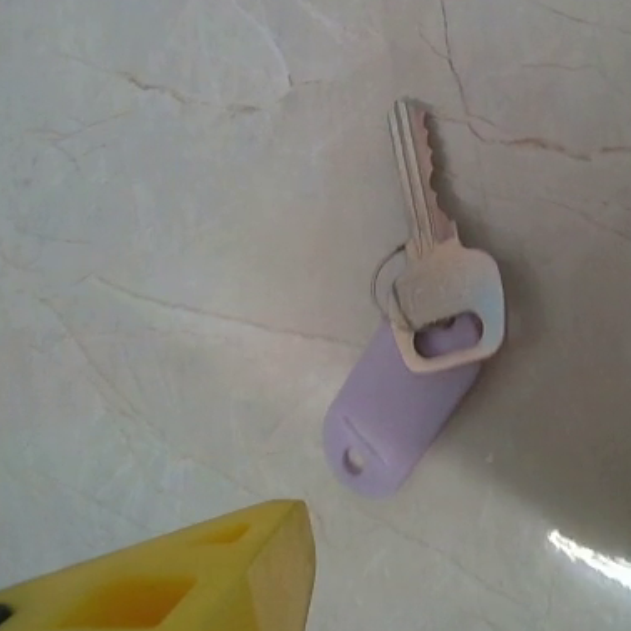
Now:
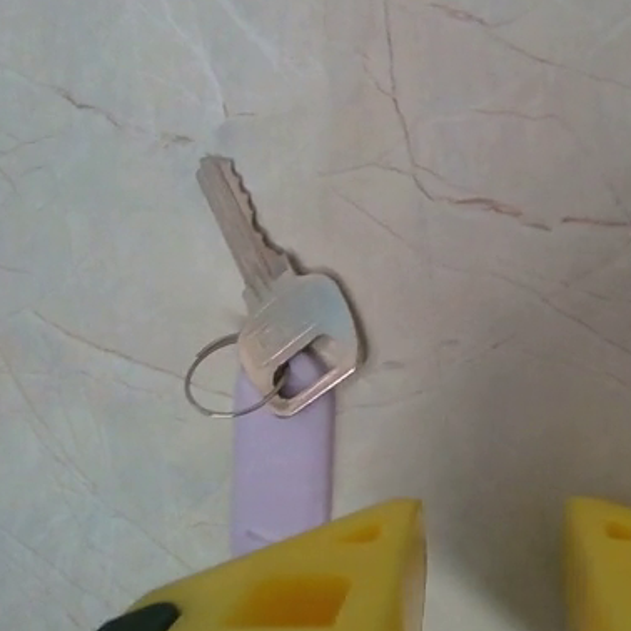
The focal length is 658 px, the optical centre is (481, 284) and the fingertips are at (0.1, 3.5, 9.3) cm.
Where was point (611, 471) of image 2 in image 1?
out of view
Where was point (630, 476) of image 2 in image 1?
out of view
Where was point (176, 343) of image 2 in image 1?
[245, 291]
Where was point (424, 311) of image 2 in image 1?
[482, 238]
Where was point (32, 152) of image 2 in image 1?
[96, 132]
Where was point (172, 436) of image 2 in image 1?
[241, 376]
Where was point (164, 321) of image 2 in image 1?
[233, 273]
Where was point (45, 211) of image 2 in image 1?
[110, 184]
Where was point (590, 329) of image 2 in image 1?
[627, 238]
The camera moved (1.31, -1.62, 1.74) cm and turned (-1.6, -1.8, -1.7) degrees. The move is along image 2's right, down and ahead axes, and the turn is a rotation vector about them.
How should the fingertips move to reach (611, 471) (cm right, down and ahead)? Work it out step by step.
Same point in image 1: out of view, so can't triangulate
Depth by eye: about 9.1 cm
Right of the camera = (x - centre x) * depth / focal length = (611 - 481) * 9.1 / 658 = 1.8 cm
Down from the camera = (y - centre y) * depth / focal length = (471 - 284) * 9.1 / 658 = 2.6 cm
Offset = (right, down, depth) - fingertips = (1.8, 2.6, 9.1) - (0.1, 3.5, 9.3) = (1.7, -0.9, -0.2) cm
Is that point where the fingertips would close? yes
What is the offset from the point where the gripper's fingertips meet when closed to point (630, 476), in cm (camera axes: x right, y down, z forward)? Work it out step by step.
Same point in image 1: out of view, so can't triangulate
Depth by eye: about 9.0 cm
Right of the camera = (x - centre x) * depth / focal length = (630 - 481) * 9.0 / 658 = 2.0 cm
Down from the camera = (y - centre y) * depth / focal length = (476 - 284) * 9.0 / 658 = 2.6 cm
Offset = (right, down, depth) - fingertips = (2.0, 2.6, 9.0) - (0.1, 3.5, 9.3) = (1.9, -0.9, -0.3) cm
Is that point where the fingertips would close? yes
